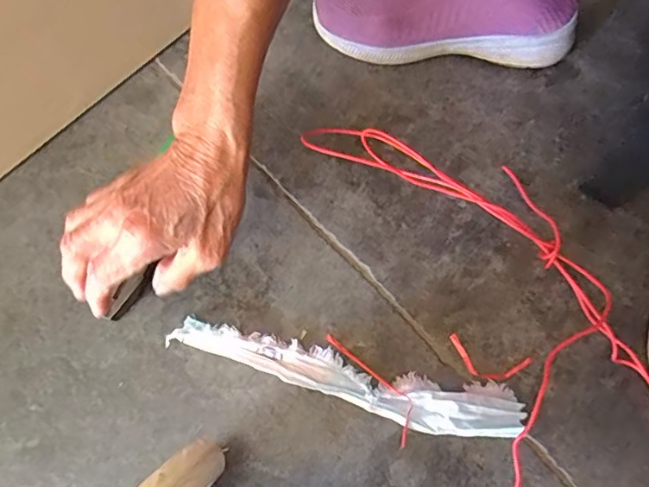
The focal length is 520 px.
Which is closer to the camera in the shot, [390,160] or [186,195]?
[186,195]

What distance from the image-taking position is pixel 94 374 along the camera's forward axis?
0.42m

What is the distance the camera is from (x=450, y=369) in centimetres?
42.1

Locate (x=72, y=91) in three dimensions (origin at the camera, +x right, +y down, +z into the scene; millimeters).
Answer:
(-220, -132, 457)

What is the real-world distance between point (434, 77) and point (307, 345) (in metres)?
0.28

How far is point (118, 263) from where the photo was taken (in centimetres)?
31.2

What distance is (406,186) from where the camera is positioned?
0.47 m

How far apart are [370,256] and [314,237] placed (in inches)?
2.01

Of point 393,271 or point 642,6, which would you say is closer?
point 393,271

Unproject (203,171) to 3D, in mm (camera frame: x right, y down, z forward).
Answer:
(-72, -43, 312)

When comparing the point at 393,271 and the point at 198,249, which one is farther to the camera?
the point at 393,271

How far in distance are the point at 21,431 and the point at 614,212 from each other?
519 mm

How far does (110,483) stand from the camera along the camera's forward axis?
394mm

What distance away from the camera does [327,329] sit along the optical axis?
43.1 centimetres

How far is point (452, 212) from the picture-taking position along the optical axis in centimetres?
46.0

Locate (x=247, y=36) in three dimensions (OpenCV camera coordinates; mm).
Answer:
(-45, -121, 306)

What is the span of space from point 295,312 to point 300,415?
82mm

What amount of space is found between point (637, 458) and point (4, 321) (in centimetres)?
51.6

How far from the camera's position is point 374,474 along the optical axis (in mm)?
398

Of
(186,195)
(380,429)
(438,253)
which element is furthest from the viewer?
(438,253)

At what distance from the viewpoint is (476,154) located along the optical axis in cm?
47.7

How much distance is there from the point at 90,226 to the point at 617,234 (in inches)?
16.50

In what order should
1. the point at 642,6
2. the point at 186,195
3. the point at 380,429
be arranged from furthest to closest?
the point at 642,6
the point at 380,429
the point at 186,195
